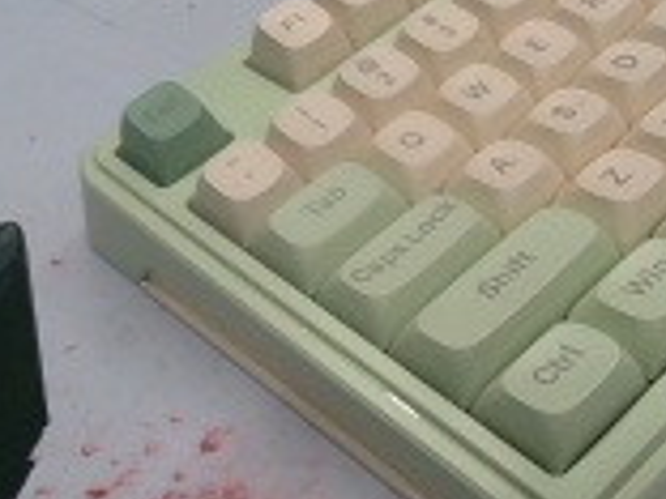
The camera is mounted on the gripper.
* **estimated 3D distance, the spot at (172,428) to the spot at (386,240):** 6 centimetres
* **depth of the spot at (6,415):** 10 centimetres
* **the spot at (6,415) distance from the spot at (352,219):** 9 centimetres
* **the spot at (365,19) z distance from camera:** 22 centimetres
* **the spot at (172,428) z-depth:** 19 centimetres
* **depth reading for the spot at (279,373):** 18 centimetres
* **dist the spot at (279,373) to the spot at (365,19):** 9 centimetres
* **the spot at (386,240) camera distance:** 17 centimetres
